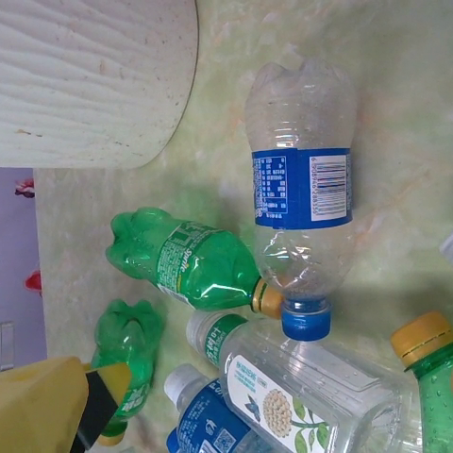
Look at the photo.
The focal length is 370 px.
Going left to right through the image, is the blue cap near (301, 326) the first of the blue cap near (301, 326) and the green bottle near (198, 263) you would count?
No.
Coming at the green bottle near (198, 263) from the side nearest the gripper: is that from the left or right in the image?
Right.
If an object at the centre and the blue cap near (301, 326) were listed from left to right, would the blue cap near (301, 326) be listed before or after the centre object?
After.
